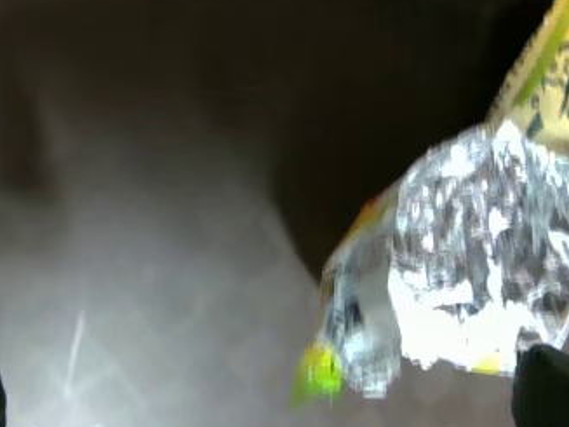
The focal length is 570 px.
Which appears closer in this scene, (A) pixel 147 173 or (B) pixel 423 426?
(A) pixel 147 173

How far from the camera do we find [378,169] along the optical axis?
0.147 meters

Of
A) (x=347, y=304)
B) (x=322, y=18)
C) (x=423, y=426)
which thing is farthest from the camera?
(x=423, y=426)

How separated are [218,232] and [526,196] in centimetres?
7.2

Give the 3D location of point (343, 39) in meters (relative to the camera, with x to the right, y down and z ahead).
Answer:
(0.014, -0.042, 0.136)

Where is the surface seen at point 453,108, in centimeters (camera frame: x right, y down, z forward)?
(4.4, -2.7, 14.8)

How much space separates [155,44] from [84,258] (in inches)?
2.09

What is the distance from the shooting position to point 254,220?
0.142 meters

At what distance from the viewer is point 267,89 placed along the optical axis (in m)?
0.134

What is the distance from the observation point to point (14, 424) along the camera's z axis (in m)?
0.139

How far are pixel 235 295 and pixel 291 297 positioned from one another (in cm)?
1.5

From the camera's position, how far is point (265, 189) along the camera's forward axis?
14.1cm

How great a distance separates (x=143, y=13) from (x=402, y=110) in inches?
2.68

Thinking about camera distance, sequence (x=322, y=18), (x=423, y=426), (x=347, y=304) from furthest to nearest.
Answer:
1. (x=423, y=426)
2. (x=322, y=18)
3. (x=347, y=304)

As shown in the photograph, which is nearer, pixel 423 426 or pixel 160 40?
pixel 160 40

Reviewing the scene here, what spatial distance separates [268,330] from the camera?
150 millimetres

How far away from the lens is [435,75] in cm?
14.5

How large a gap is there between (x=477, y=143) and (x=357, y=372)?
5.6cm

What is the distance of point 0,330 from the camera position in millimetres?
132

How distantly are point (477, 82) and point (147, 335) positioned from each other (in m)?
0.107

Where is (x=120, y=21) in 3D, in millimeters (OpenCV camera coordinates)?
(-37, -43, 122)

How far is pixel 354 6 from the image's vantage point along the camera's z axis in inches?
5.32

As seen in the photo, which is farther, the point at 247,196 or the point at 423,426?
the point at 423,426
